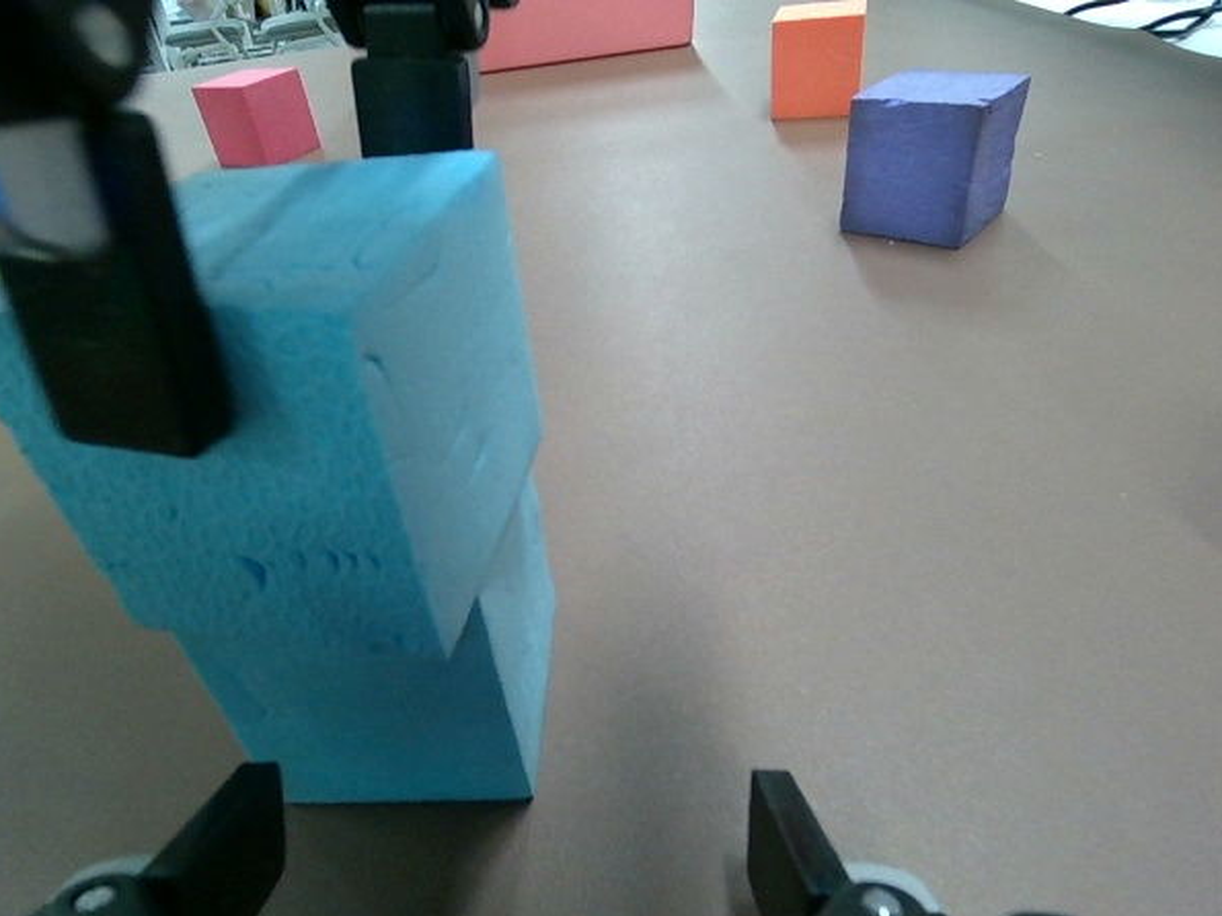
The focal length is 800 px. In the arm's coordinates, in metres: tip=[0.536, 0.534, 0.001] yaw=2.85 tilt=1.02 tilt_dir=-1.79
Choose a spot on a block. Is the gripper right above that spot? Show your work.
Block: at (929, 165)
Spot straight below the gripper: (523, 785)
Gap right in the image ~ 0.178 m
Gap up in the image ~ 0.276 m
Image right, in the arm's axes = (cos(yaw), sin(yaw)) = (cos(2.85), sin(2.85)) = (-0.958, 0.287)
Image up, in the arm's axes = (-sin(yaw), cos(yaw)) = (-0.287, -0.958)
Move = gap right * image right + gap up * image up = 0.178 * (-0.958, 0.287) + 0.276 * (-0.287, -0.958) = (-0.250, -0.213) m
New position = tip + move = (0.536, 0.534) + (-0.250, -0.213) = (0.286, 0.321) m
Length of the move = sqrt((-0.250)**2 + (-0.213)**2) = 0.328 m
Lined up (within 0.02 m)? 0.328 >= 0.02, so no
